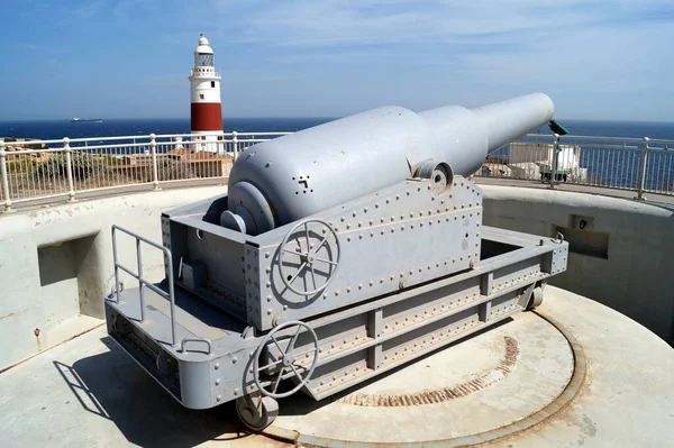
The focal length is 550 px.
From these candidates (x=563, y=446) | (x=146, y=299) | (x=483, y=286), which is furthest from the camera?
(x=483, y=286)

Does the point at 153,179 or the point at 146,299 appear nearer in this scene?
the point at 146,299

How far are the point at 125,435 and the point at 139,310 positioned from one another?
0.96 metres

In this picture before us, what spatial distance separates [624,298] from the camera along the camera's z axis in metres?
8.65

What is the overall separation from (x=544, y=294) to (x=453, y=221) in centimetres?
321

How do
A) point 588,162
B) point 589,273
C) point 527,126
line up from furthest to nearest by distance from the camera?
point 588,162 → point 589,273 → point 527,126

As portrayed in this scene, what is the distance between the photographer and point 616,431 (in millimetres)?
4297

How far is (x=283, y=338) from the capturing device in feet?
13.0

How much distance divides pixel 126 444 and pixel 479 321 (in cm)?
359

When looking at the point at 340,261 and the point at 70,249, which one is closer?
the point at 340,261

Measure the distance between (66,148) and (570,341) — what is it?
23.2 feet

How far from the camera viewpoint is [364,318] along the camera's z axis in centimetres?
464

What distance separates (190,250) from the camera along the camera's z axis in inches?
196

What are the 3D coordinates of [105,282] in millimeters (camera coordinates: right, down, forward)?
(-3239, 816, 7688)

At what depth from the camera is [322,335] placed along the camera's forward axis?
4344 mm

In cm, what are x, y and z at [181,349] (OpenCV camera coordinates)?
(-104, 84, 369)

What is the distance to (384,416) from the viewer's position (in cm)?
439

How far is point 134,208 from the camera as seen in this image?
8000 millimetres

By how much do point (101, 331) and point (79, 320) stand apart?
5.30ft

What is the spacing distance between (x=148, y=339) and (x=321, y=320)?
140 cm

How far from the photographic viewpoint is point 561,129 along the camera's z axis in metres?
10.0

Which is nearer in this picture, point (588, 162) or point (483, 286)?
point (483, 286)

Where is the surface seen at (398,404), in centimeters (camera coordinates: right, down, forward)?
(51, 151, 458)
